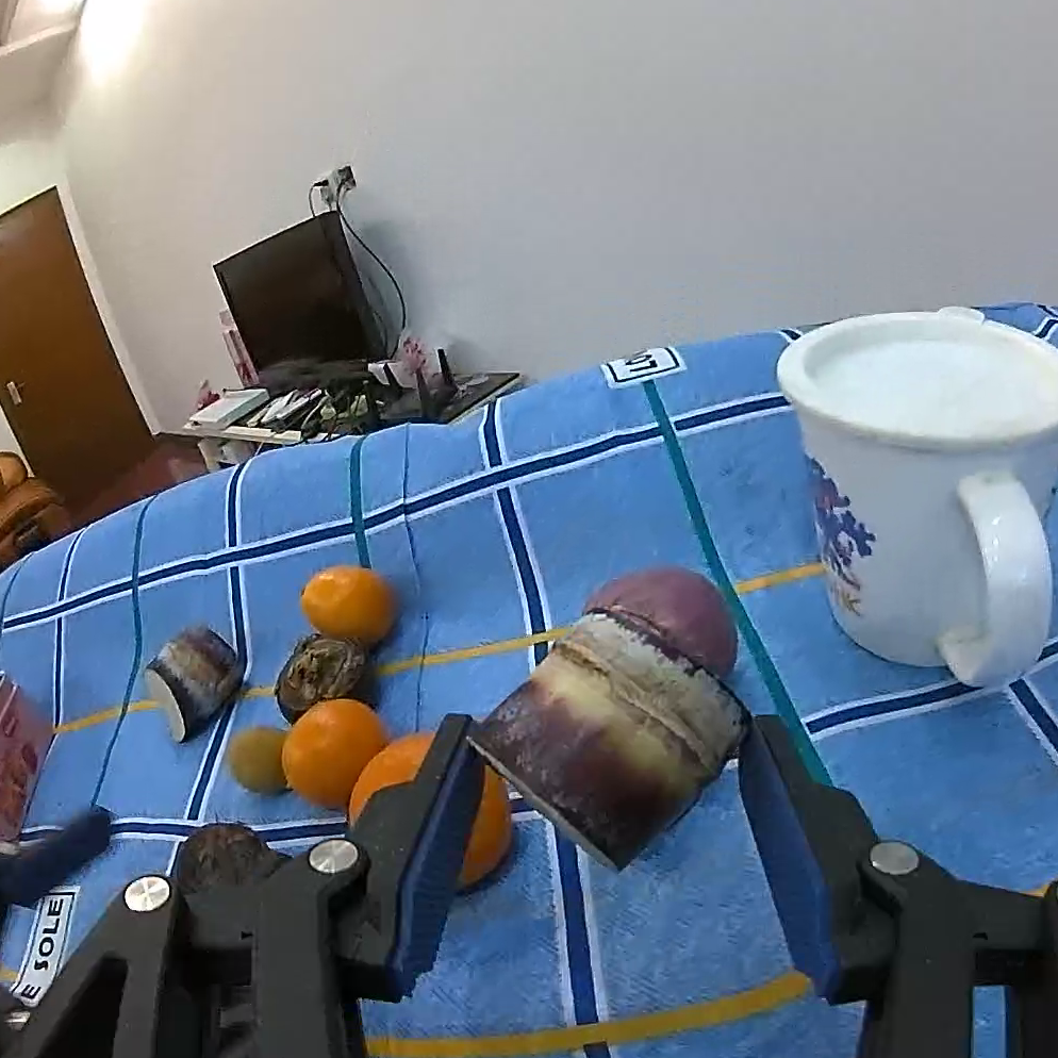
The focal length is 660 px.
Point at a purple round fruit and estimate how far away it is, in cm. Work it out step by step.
Pixel: (680, 604)
Endpoints: (614, 579), (737, 639)
Apparent span = sqrt((737 - 614)**2 + (639 - 579)**2) = 137 px
Real span ~ 4.3 cm
Distance = focal length * real span / apparent span = 660 * 4.3 / 137 = 20.7 cm
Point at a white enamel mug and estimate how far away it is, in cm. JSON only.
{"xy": [933, 422], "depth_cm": 15.5}
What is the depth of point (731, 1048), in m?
0.120
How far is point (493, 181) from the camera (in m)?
1.267
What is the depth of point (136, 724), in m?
0.263
